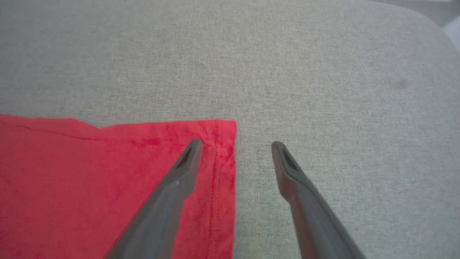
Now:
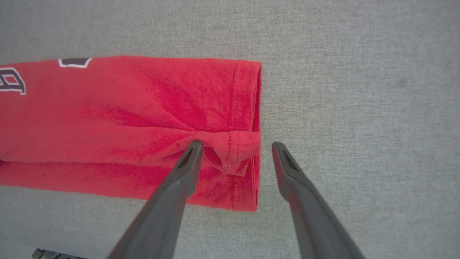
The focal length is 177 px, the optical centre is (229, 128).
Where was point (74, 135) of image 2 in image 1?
out of view
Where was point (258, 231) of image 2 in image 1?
out of view
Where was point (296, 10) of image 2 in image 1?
[264, 220]
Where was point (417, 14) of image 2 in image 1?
[378, 224]
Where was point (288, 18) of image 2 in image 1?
[256, 230]
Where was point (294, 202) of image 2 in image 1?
on the gripper
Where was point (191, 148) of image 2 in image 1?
on the gripper
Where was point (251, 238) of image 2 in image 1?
out of view
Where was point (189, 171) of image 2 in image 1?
on the gripper
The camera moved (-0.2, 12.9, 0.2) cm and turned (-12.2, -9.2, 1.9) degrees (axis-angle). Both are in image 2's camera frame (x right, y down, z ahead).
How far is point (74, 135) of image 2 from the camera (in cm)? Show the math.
Match in image 1: out of view, so can't triangulate
Depth by eye ≈ 14.3 cm
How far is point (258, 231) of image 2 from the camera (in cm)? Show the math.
Match in image 1: out of view, so can't triangulate
Depth by eye ≈ 13.8 cm
